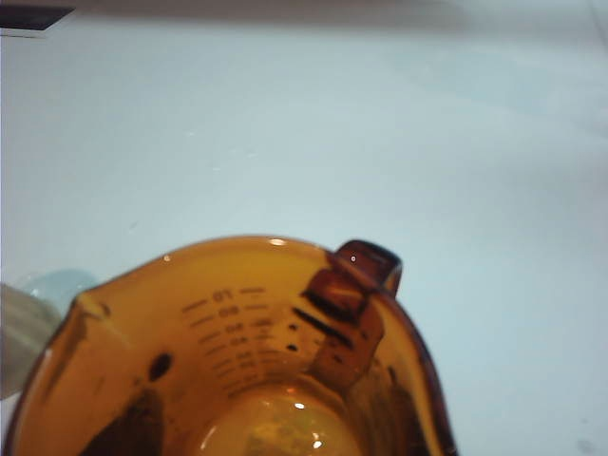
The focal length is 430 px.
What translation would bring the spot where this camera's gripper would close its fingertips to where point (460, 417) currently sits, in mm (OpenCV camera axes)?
(66, 35, 69)

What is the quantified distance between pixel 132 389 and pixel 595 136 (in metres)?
0.301

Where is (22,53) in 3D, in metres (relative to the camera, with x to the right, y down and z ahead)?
(-0.274, -0.165, 0.412)

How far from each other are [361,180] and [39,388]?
0.710 ft

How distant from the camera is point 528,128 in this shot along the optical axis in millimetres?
284

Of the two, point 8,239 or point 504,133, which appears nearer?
point 8,239

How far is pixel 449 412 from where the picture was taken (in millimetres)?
166

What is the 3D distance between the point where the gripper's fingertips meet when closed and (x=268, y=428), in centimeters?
2.7

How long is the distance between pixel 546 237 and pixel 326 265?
185 millimetres

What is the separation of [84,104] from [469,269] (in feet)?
1.009

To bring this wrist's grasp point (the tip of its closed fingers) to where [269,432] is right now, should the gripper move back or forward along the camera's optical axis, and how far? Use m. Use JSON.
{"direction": "forward", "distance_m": 0.020}

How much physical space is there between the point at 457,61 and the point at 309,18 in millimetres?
158

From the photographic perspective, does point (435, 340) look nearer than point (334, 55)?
Yes

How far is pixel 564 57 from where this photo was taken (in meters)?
0.343

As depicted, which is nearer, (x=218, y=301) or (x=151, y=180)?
(x=218, y=301)

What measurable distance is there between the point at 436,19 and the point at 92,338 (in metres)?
0.424

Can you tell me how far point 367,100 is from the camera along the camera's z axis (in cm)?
31.9

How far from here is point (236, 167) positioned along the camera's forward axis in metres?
0.276

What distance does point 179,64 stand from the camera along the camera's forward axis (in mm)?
377

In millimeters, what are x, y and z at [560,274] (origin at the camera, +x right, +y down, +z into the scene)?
(119, 23, 206)

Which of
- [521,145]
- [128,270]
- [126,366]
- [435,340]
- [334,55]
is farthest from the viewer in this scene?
[334,55]

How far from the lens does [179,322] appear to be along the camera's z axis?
0.270ft

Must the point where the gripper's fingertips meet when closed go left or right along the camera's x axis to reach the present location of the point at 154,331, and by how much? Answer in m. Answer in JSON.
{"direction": "left", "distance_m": 0.019}

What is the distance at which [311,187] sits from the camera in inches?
10.19

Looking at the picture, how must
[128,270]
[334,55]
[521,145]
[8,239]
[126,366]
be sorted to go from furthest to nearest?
[334,55], [521,145], [8,239], [128,270], [126,366]

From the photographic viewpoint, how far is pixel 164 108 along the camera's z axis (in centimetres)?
32.9

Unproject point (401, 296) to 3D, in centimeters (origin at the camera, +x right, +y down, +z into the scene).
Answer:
(4.3, 3.3, 20.3)
